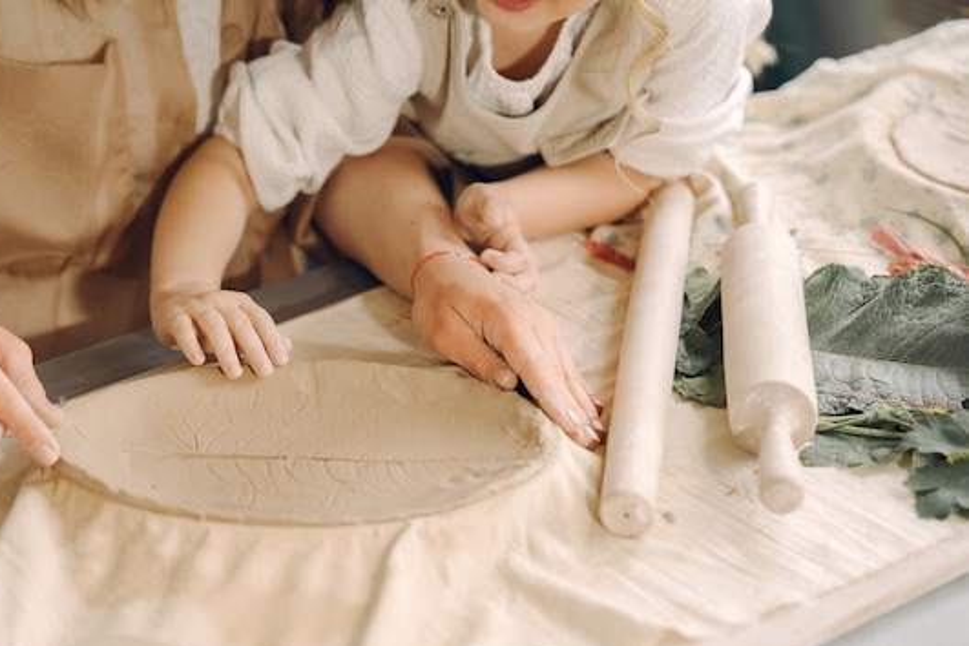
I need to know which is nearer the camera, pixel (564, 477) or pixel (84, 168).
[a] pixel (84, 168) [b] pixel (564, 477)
b
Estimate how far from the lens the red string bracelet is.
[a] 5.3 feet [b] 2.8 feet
a
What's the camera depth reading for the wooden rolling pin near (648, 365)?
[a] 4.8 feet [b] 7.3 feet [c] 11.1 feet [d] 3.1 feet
a
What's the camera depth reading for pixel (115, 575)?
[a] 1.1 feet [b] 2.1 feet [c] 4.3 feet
c
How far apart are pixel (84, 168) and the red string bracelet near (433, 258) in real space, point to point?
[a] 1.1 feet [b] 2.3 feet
a
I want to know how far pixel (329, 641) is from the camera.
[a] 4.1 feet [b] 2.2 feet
a
